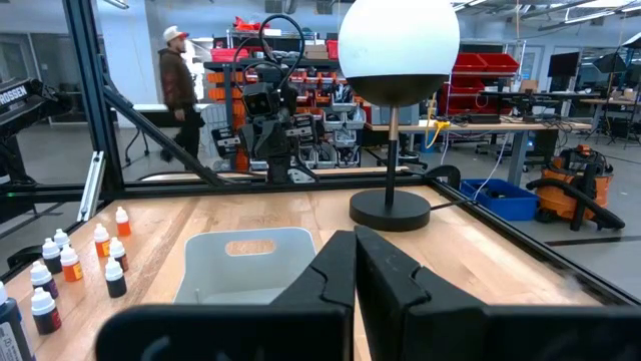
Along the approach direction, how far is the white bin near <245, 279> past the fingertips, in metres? 0.229
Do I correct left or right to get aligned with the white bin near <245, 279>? left
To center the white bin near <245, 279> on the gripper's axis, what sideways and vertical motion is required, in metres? 0.103 to the left, 0.192 down
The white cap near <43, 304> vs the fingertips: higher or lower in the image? lower
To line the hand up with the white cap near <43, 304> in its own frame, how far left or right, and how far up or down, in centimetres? 29.1 to the left, 17.3 down
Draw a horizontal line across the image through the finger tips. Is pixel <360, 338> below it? yes
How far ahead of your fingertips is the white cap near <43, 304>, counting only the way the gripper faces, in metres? 0.163
